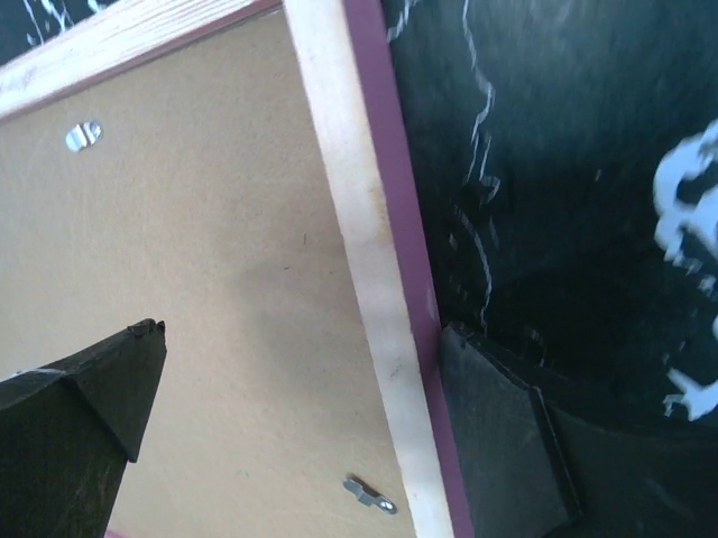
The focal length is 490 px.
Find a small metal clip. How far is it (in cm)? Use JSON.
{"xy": [369, 498], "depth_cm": 19.9}
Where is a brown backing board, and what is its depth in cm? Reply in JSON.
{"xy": [58, 243], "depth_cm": 24.5}
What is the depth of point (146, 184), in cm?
18.9
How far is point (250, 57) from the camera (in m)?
0.14
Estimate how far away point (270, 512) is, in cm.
24.9
